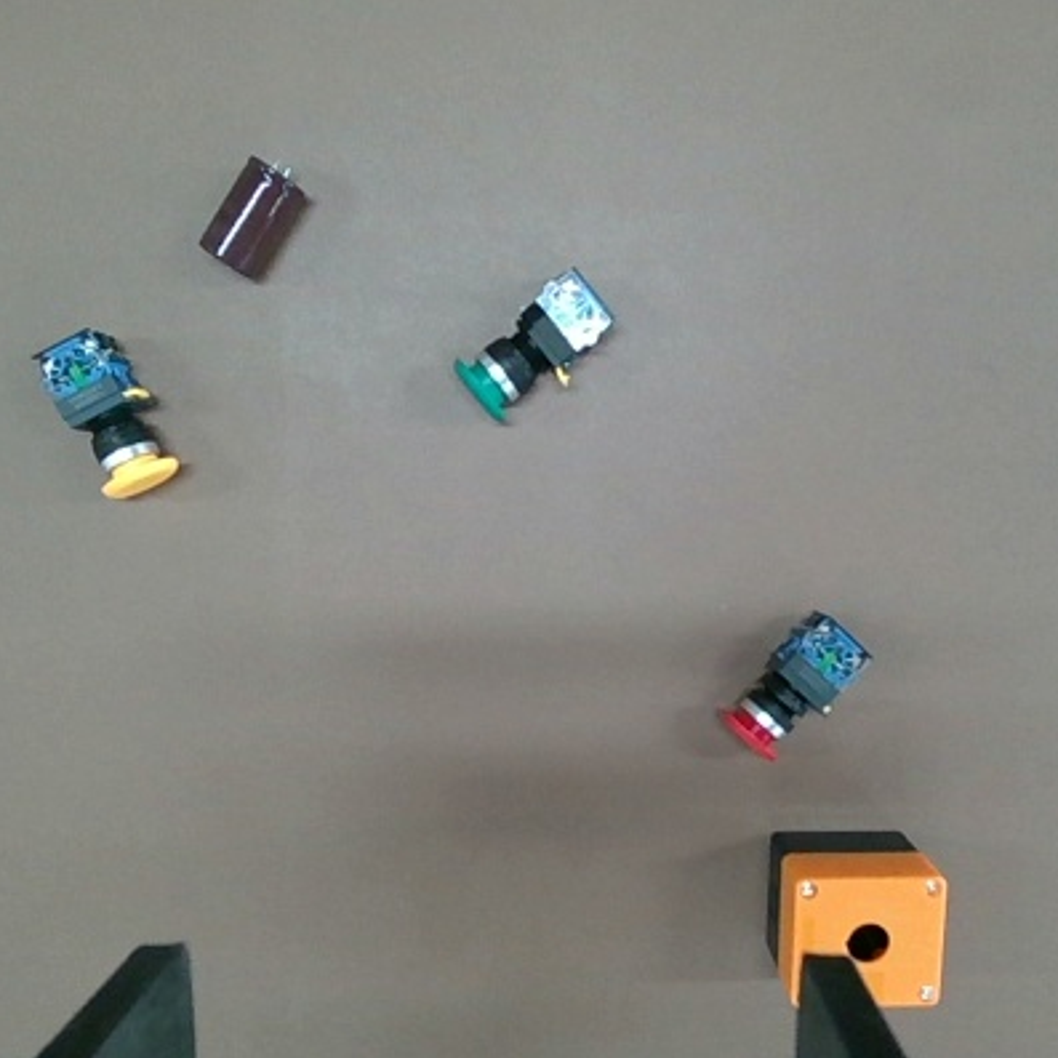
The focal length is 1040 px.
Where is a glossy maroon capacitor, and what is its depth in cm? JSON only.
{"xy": [265, 201], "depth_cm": 49.6}
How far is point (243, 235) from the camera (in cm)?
49.9
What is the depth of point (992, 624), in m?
0.560
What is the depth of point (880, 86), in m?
0.515
